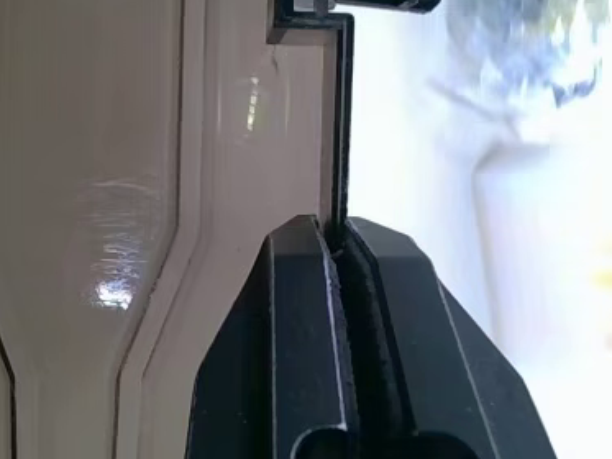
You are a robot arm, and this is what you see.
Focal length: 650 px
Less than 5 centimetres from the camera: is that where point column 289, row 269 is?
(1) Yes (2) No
2

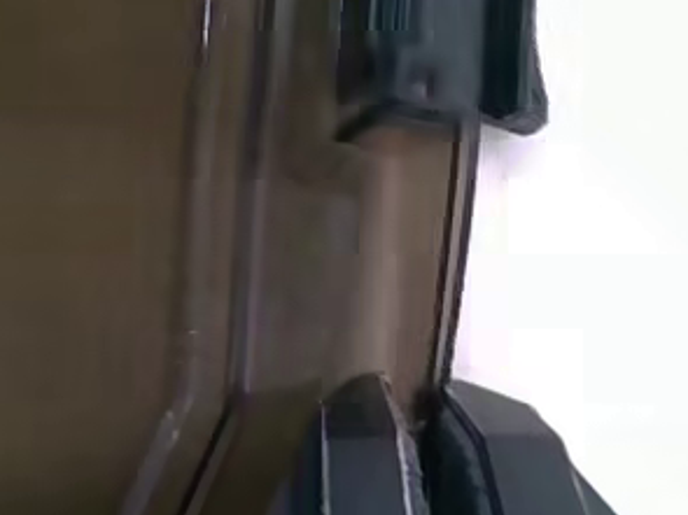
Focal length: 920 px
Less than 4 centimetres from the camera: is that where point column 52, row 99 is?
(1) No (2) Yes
1

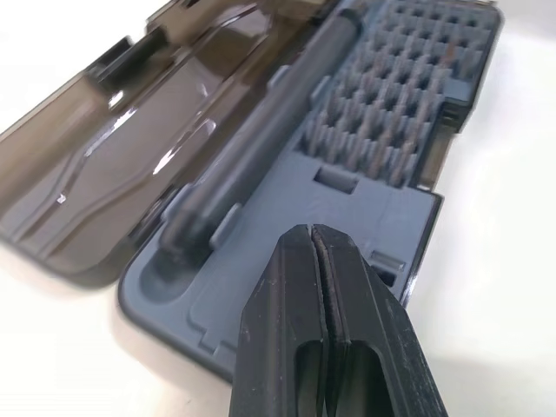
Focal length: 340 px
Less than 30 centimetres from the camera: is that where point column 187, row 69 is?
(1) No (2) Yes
2

